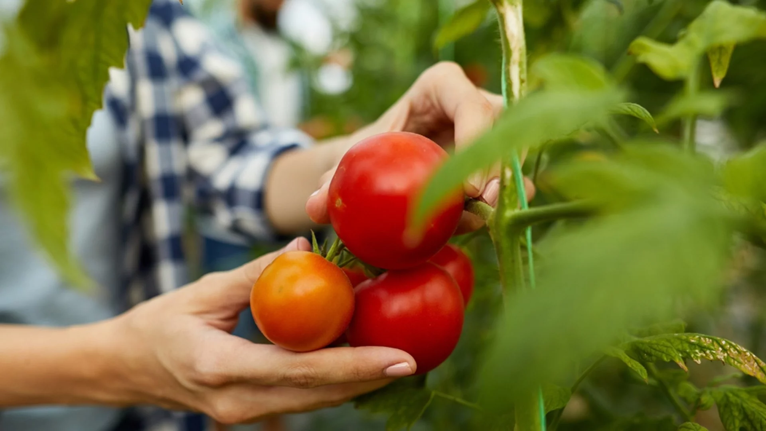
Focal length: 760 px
### Give an estimate of the distance between the large red ripe tomato near x=390, y=199 and the lower red tomato near x=409, y=314.
About 7.0 centimeters apart.

### the depth at the large red ripe tomato near x=390, y=199?
Approximately 39.9 centimeters.

### distance from camera to the orange unripe tomato near x=302, y=301?
The orange unripe tomato near x=302, y=301 sits about 40.4 centimeters away.

